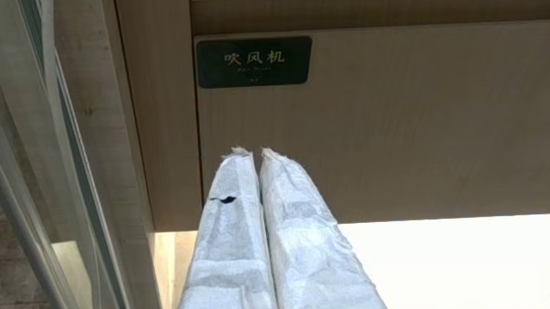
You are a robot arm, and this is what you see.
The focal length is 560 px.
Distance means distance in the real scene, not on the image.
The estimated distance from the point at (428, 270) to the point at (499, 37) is 0.464 m.
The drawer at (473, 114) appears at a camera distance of 0.578 m.
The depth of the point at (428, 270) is 0.884 m.
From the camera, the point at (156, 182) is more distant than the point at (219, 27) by 0.115 m.
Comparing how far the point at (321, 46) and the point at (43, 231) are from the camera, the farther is the point at (321, 46).
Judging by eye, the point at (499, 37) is 0.518 m from the camera.
